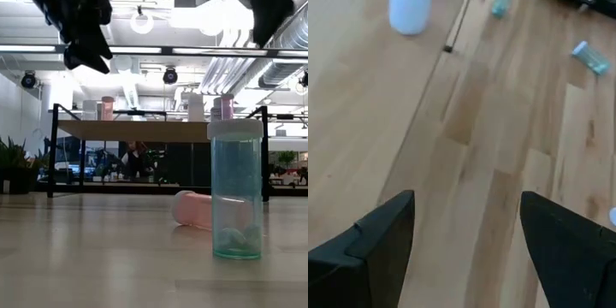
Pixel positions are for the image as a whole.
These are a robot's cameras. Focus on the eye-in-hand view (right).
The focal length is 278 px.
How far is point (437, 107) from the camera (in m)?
0.399
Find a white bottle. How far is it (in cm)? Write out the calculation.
Location: (409, 14)
Edge pixels: (389, 17), (428, 17)
Span in pixels = 428 - 389 = 39 px
Actual span ≈ 3.4 cm
Distance = focal length * actual span / span in pixels = 278 * 3.4 / 39 = 24.2 cm
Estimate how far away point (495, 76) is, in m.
0.439
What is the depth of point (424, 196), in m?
0.351
